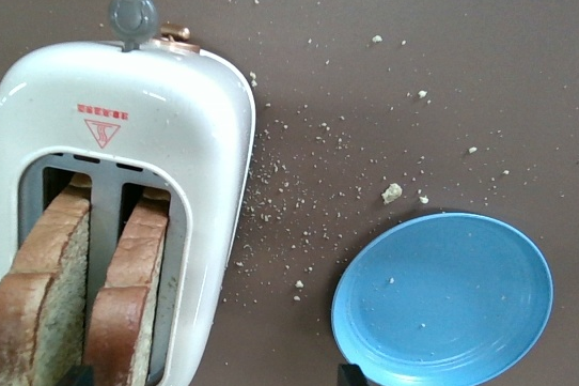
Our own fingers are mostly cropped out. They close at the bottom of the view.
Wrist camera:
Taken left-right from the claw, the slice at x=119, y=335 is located 4 cm left.
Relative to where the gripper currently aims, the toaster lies 3 cm left and 11 cm up.
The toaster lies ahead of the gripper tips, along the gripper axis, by 4 cm.
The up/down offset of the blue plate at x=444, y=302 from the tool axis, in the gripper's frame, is 4 cm down.
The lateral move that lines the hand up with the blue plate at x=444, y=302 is 21 cm right.
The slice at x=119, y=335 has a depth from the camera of 16 cm.
